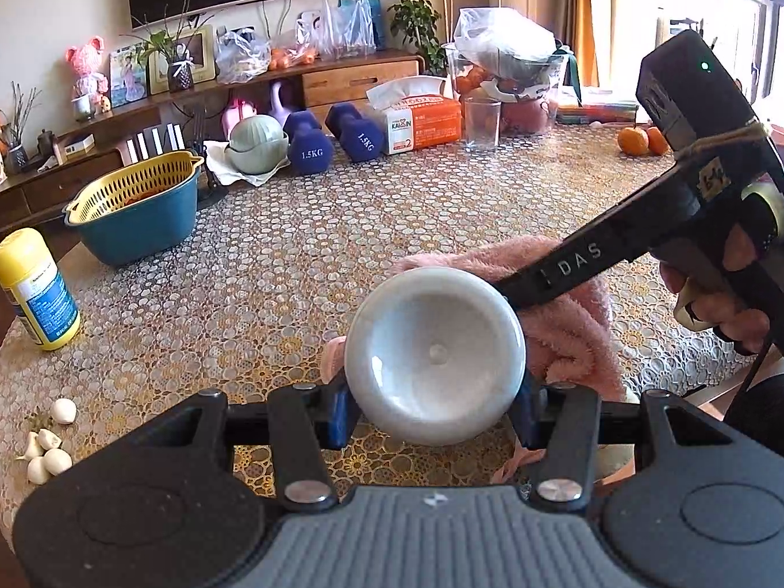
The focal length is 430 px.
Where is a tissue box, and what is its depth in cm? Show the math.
Location: (424, 121)
Edge pixels: (416, 96), (426, 147)
Apparent span = √((426 − 416)² + (147 − 96)²) = 52 px
Physical span ≈ 7.9 cm
Depth = focal length × physical span ÷ apparent span = 430 × 7.9 ÷ 52 = 65.3 cm
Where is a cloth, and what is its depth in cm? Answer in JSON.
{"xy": [568, 334], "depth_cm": 18.9}
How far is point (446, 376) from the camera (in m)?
0.112
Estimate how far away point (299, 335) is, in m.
0.309
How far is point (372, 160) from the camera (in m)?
0.604
